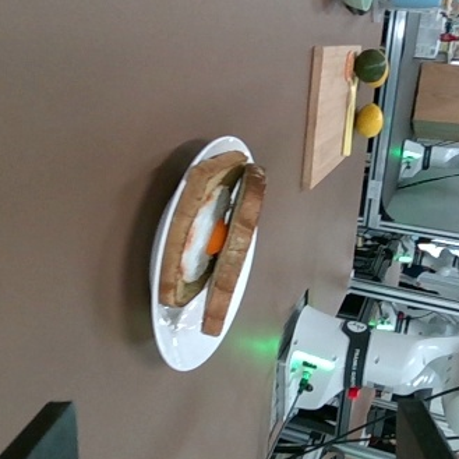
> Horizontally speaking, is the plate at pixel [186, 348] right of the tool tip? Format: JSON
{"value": false}
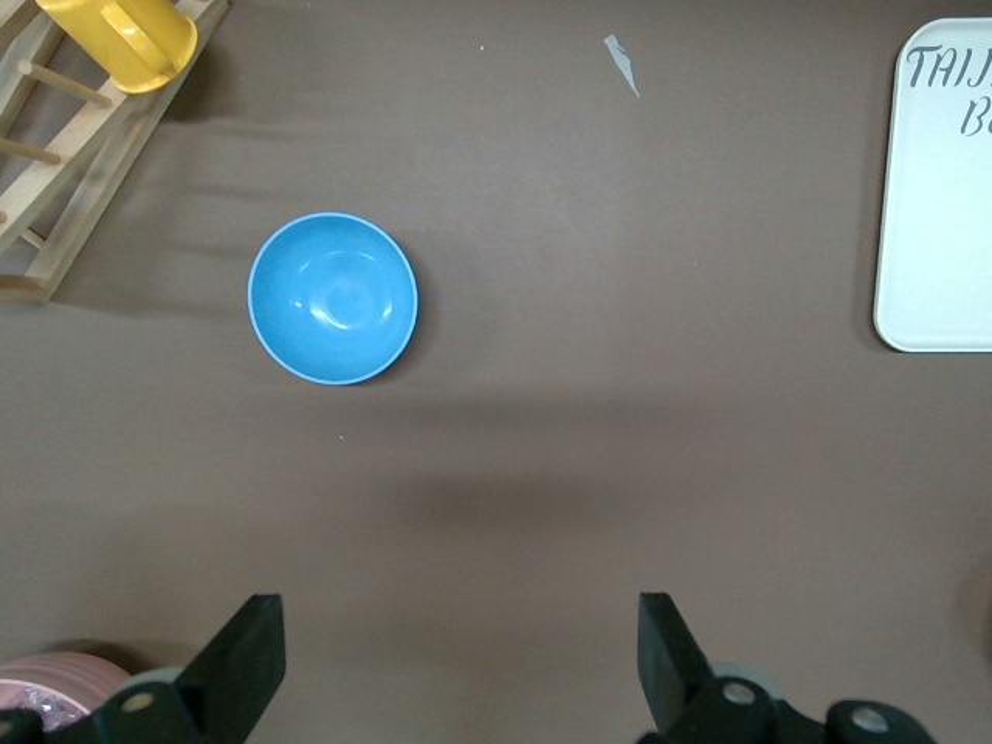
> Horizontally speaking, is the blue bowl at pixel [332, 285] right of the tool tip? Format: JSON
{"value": false}
